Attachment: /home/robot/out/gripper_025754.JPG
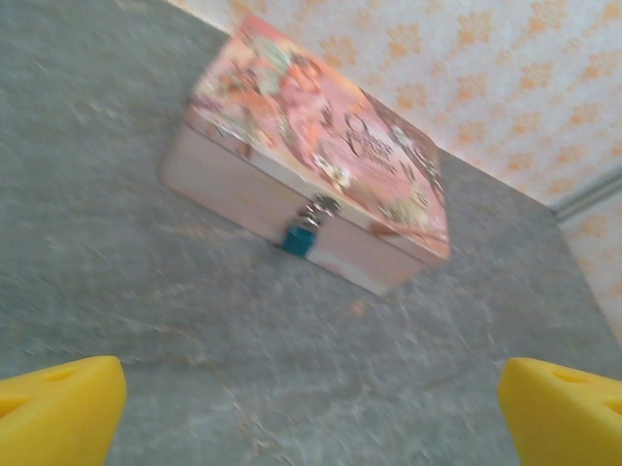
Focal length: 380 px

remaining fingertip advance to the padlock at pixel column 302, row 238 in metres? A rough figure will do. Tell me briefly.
Looks like 0.21 m.

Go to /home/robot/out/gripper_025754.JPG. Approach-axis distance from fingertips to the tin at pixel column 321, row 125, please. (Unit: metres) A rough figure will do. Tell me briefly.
Roughly 0.27 m.

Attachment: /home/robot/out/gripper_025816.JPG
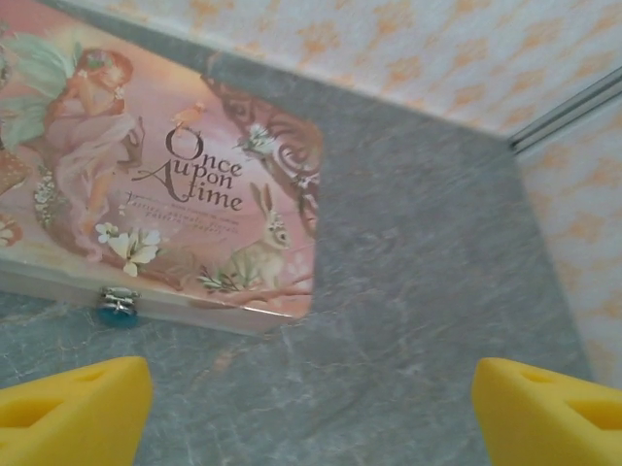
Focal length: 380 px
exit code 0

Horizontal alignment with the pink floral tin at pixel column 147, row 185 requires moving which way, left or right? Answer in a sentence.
The answer is left.

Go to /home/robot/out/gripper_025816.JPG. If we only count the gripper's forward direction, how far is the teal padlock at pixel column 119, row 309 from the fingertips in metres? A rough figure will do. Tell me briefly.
Around 0.12 m forward.

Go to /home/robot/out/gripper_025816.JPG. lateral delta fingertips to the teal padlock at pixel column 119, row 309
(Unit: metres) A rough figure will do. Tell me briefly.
0.12 m left, approximately.

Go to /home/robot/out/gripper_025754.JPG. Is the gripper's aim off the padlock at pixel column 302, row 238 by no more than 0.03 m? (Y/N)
N

